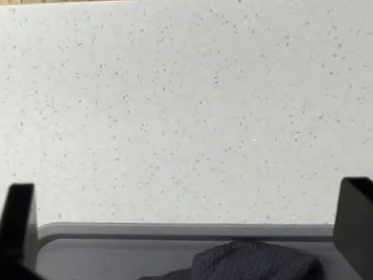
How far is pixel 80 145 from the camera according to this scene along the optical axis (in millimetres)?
537

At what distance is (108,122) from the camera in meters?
0.536

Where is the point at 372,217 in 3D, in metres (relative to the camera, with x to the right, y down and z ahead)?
(0.045, 0.019, 0.149)

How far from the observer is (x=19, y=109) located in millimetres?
530

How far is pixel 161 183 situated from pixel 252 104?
11.2 centimetres

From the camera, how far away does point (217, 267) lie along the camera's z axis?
52.1 cm

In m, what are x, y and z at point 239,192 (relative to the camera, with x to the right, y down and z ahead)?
(0.048, 0.050, 0.550)

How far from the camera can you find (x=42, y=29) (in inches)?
20.52

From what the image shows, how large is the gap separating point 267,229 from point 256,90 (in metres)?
0.129

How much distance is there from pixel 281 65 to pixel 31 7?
23.9 cm

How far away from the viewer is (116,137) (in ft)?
1.766

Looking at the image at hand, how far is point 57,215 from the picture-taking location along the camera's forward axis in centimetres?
54.5

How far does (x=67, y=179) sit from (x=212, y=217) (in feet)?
0.478

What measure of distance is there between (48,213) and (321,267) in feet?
0.855

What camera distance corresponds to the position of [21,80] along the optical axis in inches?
20.74

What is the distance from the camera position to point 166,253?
0.552 m

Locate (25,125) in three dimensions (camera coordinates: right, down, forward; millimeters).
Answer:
(-157, -14, 532)

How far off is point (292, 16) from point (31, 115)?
25.9 cm
